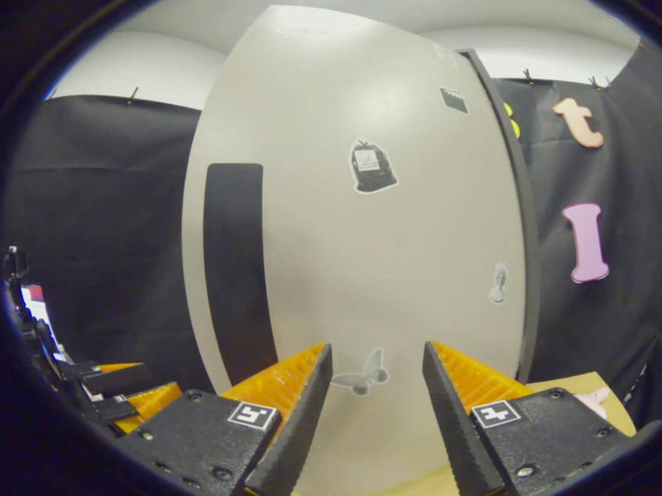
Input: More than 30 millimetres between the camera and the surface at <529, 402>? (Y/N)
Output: Y
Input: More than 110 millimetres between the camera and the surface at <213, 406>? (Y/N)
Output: N
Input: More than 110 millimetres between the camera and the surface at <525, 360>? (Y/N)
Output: Y
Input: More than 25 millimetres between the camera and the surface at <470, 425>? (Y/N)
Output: Y
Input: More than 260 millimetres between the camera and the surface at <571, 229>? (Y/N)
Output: Y
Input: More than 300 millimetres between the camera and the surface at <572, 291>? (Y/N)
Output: Y
